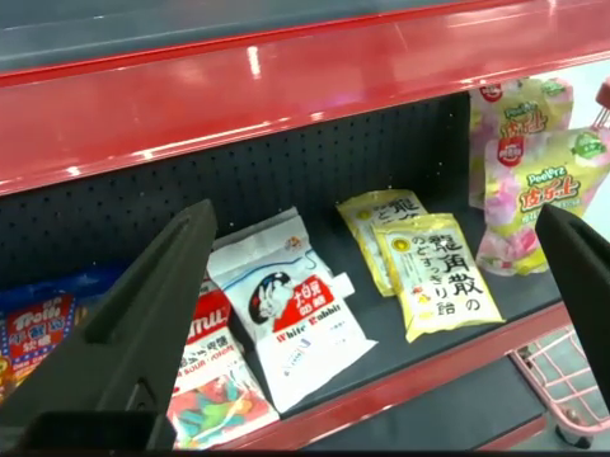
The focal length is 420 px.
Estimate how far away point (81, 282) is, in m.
0.54
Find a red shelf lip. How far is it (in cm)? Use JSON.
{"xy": [310, 425], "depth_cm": 47.6}
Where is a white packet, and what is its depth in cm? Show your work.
Pixel: (270, 273)
Opposite edges: (256, 234), (329, 379)
Apparent size = √((329 - 256)² + (379 - 234)²) = 162 px
Physical size ≈ 20.9 cm
Depth = focal length · physical size / apparent size = 420 · 20.9 / 162 = 54.2 cm
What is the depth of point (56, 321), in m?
0.50
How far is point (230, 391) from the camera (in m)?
0.46
